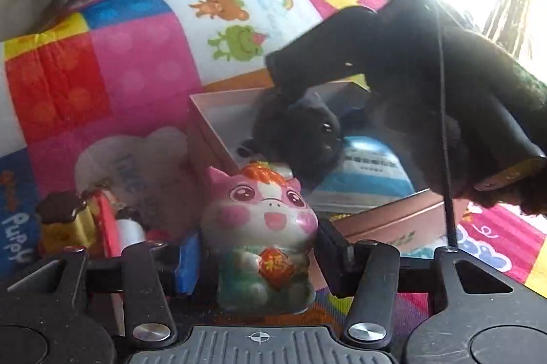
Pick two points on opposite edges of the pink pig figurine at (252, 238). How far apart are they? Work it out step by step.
True size ≈ 3.9 cm
Opposite edges: (202, 238), (314, 238)
Size in the image = 314 - 202 = 112 px
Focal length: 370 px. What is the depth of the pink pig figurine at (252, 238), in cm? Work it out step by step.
Depth = focal length × true size / size in the image = 370 × 3.9 / 112 = 12.9 cm
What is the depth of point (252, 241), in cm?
11.8
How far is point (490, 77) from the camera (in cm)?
17.6
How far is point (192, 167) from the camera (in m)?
0.361
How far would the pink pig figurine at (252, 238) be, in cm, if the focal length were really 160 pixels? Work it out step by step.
Depth = focal length × true size / size in the image = 160 × 3.9 / 112 = 5.6 cm
